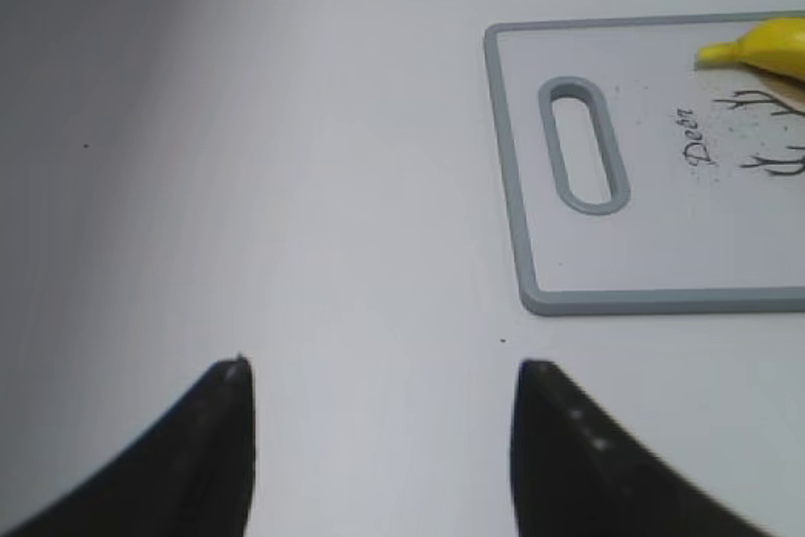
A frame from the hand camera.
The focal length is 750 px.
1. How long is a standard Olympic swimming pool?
50 metres
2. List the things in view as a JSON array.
["cutting board", "banana", "white table surface", "two dark gripper fingers"]
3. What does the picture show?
A gripper's two dark fingers are over a white surface, with a grey-edged cutting board and a yellow banana partly in view at the upper right.
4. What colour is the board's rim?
The board's rim is grey.
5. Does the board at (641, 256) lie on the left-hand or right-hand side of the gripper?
right
